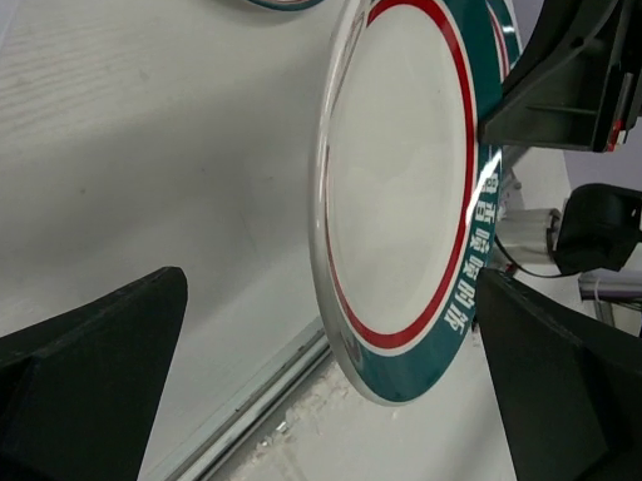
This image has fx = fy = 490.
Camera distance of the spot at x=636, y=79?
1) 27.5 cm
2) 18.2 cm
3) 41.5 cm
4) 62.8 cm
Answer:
1
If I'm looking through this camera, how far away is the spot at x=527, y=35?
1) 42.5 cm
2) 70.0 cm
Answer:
2
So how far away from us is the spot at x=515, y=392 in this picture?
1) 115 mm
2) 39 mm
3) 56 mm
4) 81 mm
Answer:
1
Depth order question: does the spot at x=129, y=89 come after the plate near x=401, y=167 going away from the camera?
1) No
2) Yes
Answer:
2
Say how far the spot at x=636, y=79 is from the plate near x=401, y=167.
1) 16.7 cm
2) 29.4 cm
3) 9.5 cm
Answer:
1
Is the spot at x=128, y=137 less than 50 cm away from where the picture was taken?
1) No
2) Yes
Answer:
2
